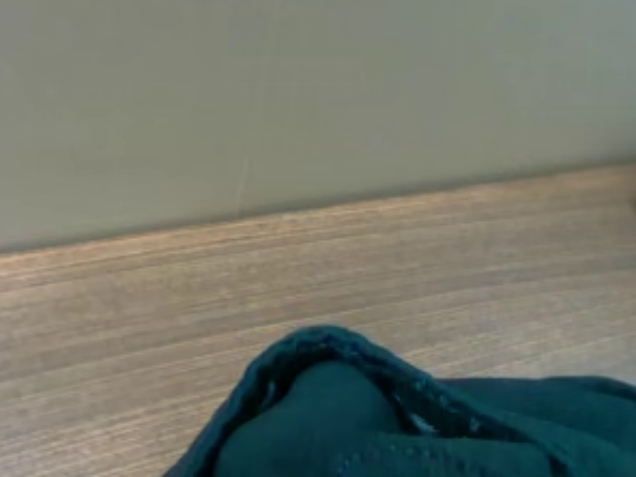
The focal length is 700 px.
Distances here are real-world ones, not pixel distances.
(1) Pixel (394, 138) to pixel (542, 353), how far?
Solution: Approximately 18.9 centimeters
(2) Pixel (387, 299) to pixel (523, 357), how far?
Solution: Approximately 10.3 centimeters
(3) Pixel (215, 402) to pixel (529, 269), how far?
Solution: Approximately 26.3 centimeters
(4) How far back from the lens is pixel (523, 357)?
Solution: Approximately 47.5 centimeters
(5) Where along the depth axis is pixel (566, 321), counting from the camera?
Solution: Approximately 50.2 centimeters
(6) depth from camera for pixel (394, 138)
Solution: Approximately 51.7 centimeters
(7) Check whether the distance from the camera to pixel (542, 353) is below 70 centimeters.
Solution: Yes
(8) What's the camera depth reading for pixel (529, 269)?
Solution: Approximately 53.3 centimeters
